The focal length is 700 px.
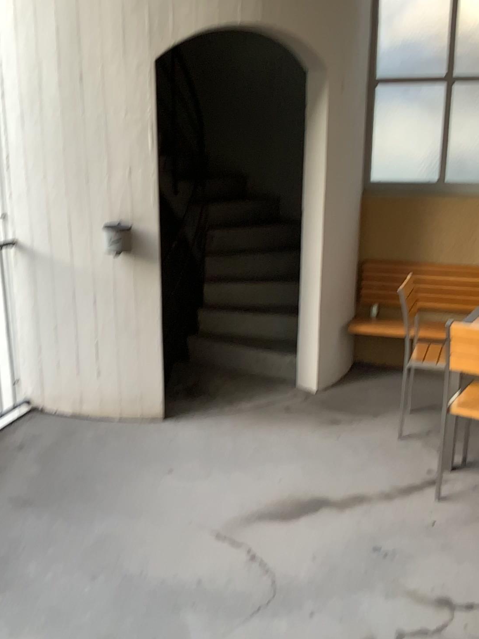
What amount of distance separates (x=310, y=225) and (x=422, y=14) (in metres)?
1.66

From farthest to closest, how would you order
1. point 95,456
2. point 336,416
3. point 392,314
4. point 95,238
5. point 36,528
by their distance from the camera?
point 392,314 > point 336,416 > point 95,238 > point 95,456 > point 36,528

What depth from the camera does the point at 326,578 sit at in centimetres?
263

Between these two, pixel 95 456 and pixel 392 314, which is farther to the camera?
pixel 392 314

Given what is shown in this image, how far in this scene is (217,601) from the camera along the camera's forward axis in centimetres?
249

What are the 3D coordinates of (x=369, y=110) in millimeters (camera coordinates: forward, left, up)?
(4740, -876, 1413)

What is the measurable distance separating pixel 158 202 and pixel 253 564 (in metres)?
2.01

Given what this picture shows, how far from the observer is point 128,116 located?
12.1ft

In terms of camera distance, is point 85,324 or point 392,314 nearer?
point 85,324

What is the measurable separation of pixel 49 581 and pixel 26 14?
2.81m

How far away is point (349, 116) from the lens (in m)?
4.45

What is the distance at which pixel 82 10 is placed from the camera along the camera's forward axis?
358 cm

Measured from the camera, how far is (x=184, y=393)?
452cm

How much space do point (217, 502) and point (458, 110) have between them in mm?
3211

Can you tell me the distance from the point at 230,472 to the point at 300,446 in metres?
0.49

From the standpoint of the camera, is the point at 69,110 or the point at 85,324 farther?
the point at 85,324

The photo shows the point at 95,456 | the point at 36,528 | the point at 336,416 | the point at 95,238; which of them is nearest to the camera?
the point at 36,528

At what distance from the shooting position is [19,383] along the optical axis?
4.27m

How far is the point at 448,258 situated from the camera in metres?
4.87

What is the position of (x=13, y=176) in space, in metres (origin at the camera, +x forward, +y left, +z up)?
(3.91, 1.27, 0.80)

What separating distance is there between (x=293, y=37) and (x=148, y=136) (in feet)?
3.29

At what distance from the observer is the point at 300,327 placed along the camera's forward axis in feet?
15.1

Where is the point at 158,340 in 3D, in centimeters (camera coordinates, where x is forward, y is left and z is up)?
(399, 46, -12)
